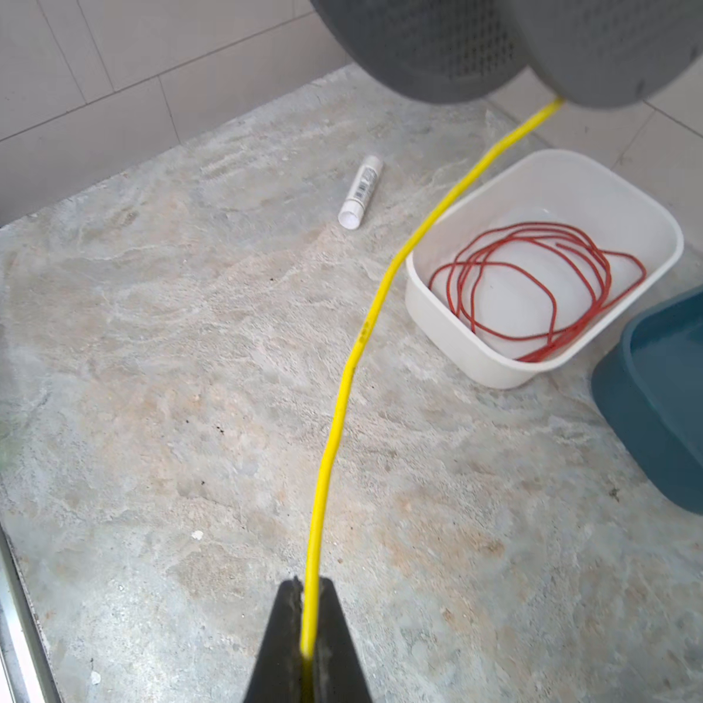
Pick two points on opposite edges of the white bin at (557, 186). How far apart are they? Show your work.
Physical size: about 25.2 cm
Edge pixels: (439, 347), (625, 180)
Size in the image = sqrt((625 - 439)^2 + (347 - 180)^2) = 250 px
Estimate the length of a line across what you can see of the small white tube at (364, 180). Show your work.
Physical size: about 9.3 cm
Edge pixels: (345, 227), (375, 156)
Size in the image = sqrt((375 - 345)^2 + (227 - 156)^2) = 77 px
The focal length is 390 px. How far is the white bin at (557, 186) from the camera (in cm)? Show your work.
Depth = focal length * physical size / size in the image = 390 * 25.2 / 250 = 39.3 cm
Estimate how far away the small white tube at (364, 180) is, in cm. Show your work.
Depth = focal length * physical size / size in the image = 390 * 9.3 / 77 = 47.1 cm
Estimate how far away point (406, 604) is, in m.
0.301
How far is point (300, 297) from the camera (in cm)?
41.6
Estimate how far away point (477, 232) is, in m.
0.434
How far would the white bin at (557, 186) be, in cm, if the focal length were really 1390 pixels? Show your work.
Depth = focal length * physical size / size in the image = 1390 * 25.2 / 250 = 140.1 cm
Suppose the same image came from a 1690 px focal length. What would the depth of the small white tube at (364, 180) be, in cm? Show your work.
Depth = focal length * physical size / size in the image = 1690 * 9.3 / 77 = 204.1 cm
